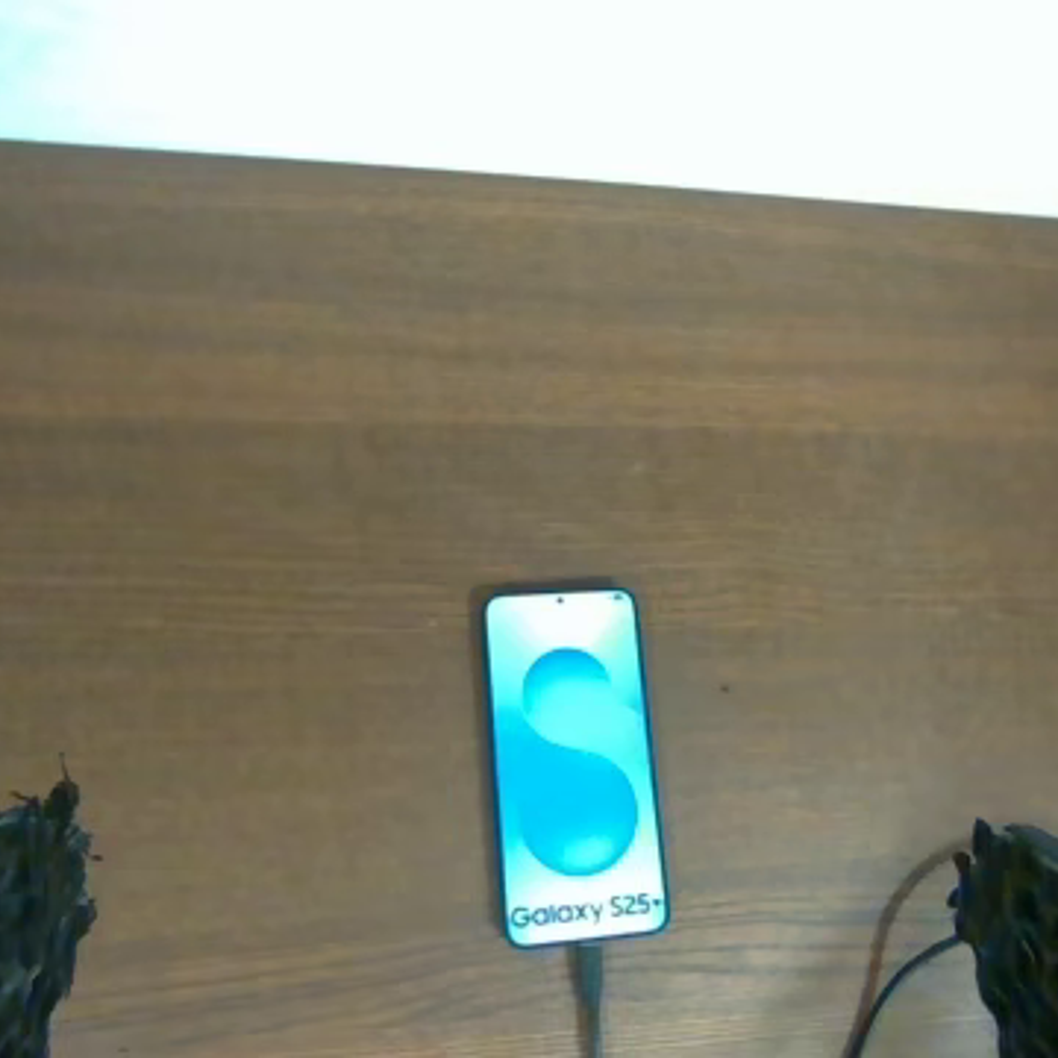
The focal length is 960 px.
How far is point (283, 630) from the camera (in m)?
0.442
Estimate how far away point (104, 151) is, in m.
0.491
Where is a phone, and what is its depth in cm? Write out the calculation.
Pixel: (571, 718)
Opposite edges: (562, 591), (588, 940)
Apparent size = √((588 − 562)² + (940 − 591)²) = 350 px
Real size ≈ 15.8 cm
Distance from the camera = focal length × real size ÷ apparent size = 960 × 15.8 ÷ 350 = 43.3 cm
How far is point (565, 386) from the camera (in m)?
0.503
